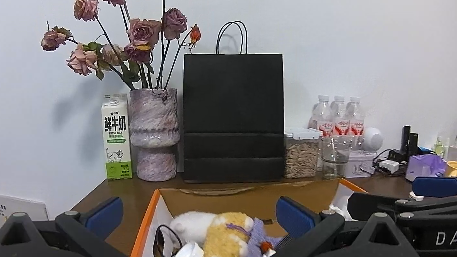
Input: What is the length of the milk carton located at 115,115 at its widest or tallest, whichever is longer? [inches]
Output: 9.0
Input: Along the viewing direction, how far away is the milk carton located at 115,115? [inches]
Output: 23.9
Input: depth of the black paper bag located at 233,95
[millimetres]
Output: 576
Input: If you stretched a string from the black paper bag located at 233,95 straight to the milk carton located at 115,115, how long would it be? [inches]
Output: 12.2
